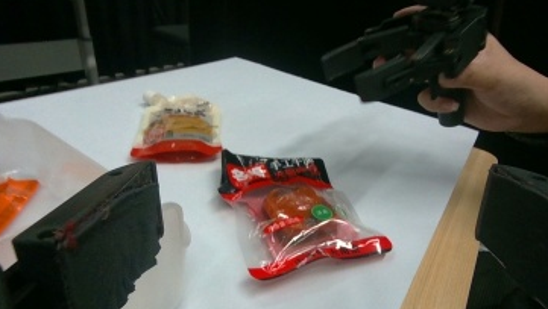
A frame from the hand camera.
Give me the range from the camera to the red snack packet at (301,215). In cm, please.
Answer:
About 25.4 centimetres from the camera.
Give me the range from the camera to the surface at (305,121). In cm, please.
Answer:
About 47.2 centimetres from the camera.
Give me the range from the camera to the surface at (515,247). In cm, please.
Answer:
About 7.5 centimetres from the camera.
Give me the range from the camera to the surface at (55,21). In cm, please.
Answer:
About 175.0 centimetres from the camera.
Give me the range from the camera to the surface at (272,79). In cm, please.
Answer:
About 63.0 centimetres from the camera.
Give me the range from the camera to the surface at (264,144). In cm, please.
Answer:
About 40.1 centimetres from the camera.
